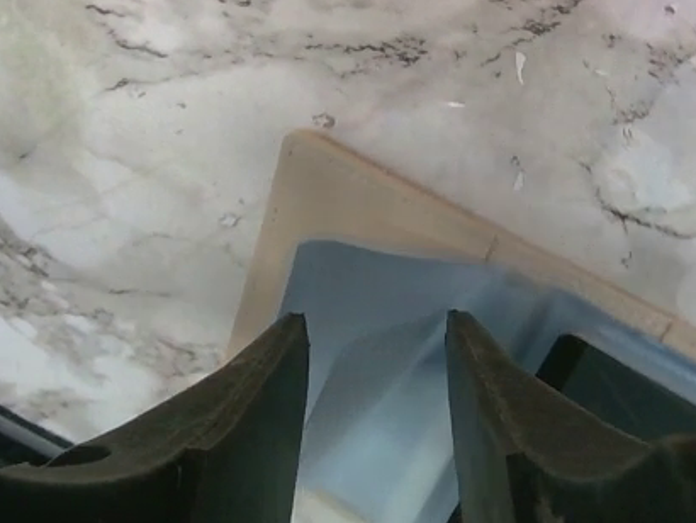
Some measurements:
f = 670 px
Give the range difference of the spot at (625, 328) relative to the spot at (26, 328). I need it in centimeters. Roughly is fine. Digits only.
-11
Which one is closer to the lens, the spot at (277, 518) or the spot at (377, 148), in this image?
spot at (277, 518)
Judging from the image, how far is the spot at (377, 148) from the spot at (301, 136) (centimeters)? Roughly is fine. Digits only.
2
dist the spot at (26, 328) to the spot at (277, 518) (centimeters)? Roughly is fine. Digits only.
18
